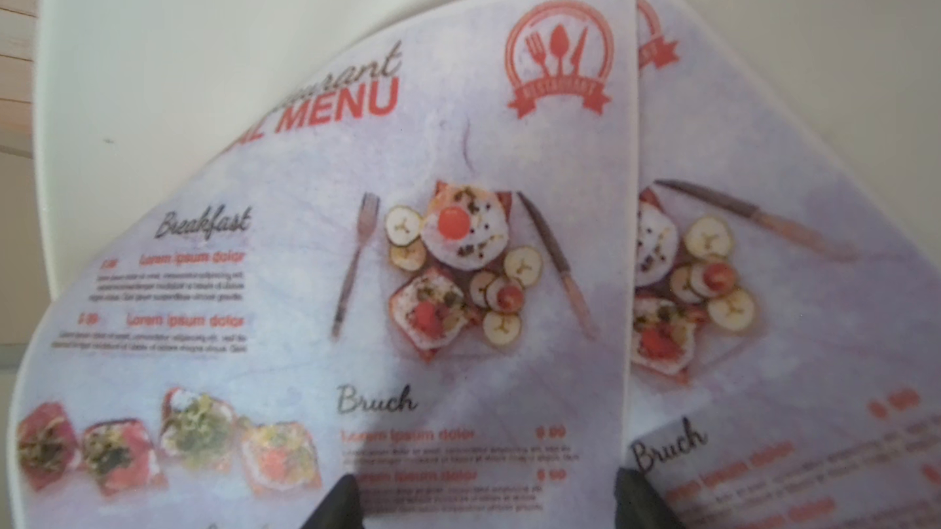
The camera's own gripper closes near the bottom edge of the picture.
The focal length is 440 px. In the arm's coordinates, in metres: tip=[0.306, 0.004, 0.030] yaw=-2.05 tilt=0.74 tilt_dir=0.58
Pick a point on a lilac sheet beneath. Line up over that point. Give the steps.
Lilac sheet beneath: at (843, 351)
Spot straight below the gripper: (516, 503)
Offset right in the picture ≈ 0.052 m
Offset up in the picture ≈ 0.038 m
Picture right, in the arm's axes = (cos(yaw), sin(yaw)) = (cos(-2.05), sin(-2.05)) = (-0.461, -0.887)
Picture up, in the arm's axes = (-sin(yaw), cos(yaw)) = (0.887, -0.461)
Move = offset right × picture right + offset up × picture up = 0.052 × (-0.461, -0.887) + 0.038 × (0.887, -0.461) = (0.010, -0.064) m
Goal = tip + move = (0.306, 0.004) + (0.010, -0.064) = (0.316, -0.060) m
Length of the move = √(0.010² + (-0.064)²) = 0.065 m
Lined up before the move (within 0.02 m)? 0.065 ≥ 0.02, so no
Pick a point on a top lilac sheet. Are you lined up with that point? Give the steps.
Top lilac sheet: at (433, 337)
Spot straight below the gripper: (516, 503)
Offset right in the picture ≈ -0.015 m
Offset up in the picture ≈ 0.034 m
Picture right, in the arm's axes = (cos(yaw), sin(yaw)) = (cos(-2.05), sin(-2.05)) = (-0.461, -0.887)
Picture up, in the arm's axes = (-sin(yaw), cos(yaw)) = (0.887, -0.461)
Move = offset right × picture right + offset up × picture up = -0.015 × (-0.461, -0.887) + 0.034 × (0.887, -0.461) = (0.037, -0.002) m
Goal = tip + move = (0.306, 0.004) + (0.037, -0.002) = (0.343, 0.002) m
Length of the move = √(0.037² + (-0.002)²) = 0.037 m
Lined up (within 0.02 m)? 0.037 ≥ 0.02, so no
